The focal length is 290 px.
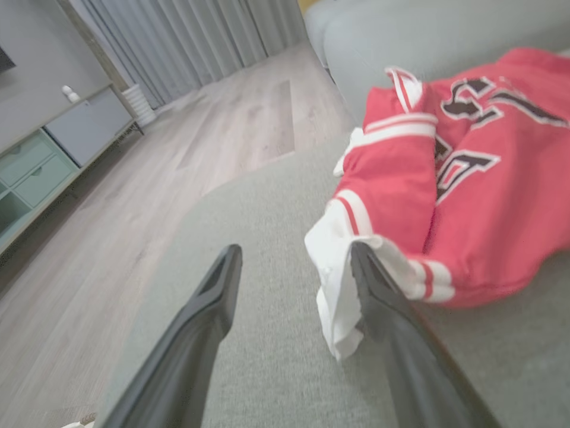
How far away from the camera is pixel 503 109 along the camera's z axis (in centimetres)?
18.5

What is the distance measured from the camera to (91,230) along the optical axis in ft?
4.958

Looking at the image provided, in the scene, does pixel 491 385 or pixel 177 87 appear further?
pixel 177 87

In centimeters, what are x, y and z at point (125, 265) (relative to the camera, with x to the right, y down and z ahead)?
(-61.0, 19.7, 111.5)

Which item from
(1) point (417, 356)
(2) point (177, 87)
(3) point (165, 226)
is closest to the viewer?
(1) point (417, 356)

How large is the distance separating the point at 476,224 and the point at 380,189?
62mm

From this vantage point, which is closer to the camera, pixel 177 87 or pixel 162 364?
pixel 162 364

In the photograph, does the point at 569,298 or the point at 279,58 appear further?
the point at 279,58

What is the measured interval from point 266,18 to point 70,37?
6.264 ft

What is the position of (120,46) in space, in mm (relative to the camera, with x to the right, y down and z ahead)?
(-1827, -1871, 3292)

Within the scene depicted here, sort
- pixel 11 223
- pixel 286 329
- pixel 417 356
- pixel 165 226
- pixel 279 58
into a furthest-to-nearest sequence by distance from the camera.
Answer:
pixel 279 58
pixel 11 223
pixel 165 226
pixel 286 329
pixel 417 356

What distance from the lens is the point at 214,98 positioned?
2.727m

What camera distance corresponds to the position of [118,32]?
3215 millimetres

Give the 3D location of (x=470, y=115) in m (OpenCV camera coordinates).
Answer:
(0.138, -0.073, 0.211)

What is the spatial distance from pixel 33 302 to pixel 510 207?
1598 mm

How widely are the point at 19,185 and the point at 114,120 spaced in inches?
42.60

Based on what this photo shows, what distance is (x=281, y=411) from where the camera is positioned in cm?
15.9

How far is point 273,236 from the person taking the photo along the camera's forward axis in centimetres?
27.8

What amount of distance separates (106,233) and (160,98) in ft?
9.063

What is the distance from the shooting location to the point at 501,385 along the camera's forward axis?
0.126 meters

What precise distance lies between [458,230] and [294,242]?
135mm

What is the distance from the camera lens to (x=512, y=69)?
242 mm

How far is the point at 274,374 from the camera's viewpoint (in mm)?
177
